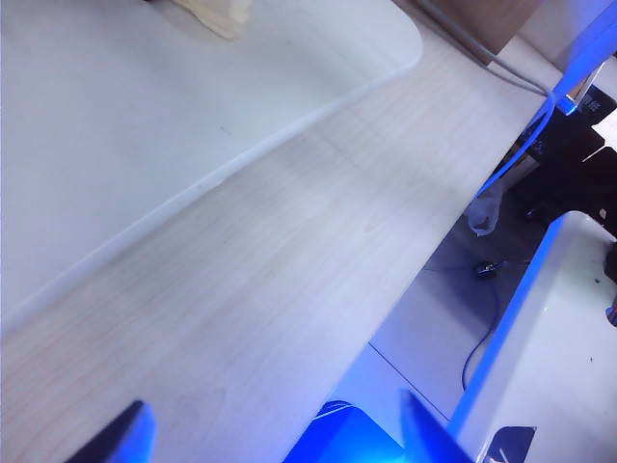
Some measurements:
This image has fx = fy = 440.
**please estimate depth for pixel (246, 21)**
Approx. 347 millimeters

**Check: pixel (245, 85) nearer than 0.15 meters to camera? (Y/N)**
N

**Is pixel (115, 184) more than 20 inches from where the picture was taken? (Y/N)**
N

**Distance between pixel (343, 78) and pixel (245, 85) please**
Approx. 87 millimeters

